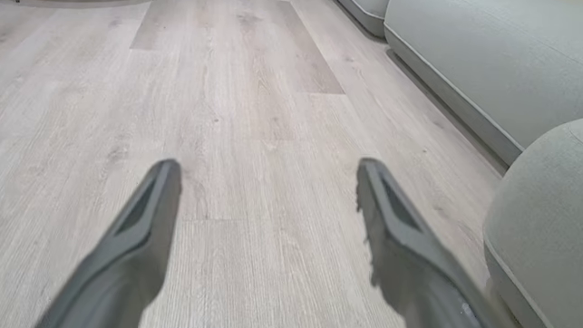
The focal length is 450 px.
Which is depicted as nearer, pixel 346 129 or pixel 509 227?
pixel 509 227

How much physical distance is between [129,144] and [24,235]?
32.1 centimetres

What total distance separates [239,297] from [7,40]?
1323mm

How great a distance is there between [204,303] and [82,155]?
0.49 meters

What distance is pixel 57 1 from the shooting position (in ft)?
6.18

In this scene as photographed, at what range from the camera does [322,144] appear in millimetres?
1129

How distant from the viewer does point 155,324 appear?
660mm

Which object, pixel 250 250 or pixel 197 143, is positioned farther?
pixel 197 143

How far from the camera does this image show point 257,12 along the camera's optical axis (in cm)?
206.4

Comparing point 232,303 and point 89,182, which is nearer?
point 232,303

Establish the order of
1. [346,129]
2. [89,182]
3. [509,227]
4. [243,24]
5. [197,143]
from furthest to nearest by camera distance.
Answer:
[243,24] > [346,129] > [197,143] > [89,182] > [509,227]

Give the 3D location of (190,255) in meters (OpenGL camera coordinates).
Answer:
(-0.173, -0.156, -0.775)

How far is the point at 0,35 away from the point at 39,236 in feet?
3.55

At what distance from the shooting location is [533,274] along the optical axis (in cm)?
61.6

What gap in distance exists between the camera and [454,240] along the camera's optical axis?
2.850 ft

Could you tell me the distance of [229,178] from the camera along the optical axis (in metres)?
0.97

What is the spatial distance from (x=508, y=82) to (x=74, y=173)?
1.00m

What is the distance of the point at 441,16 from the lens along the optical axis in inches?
52.87

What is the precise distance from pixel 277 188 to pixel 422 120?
570 millimetres

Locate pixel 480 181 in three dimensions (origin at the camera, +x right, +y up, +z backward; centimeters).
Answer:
(44.8, -4.0, -107.7)

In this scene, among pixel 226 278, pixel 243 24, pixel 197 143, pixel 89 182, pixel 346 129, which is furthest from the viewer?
pixel 243 24

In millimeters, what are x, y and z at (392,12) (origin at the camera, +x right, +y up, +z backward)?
(385, 585, -1668)

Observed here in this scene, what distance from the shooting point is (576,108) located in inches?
34.02
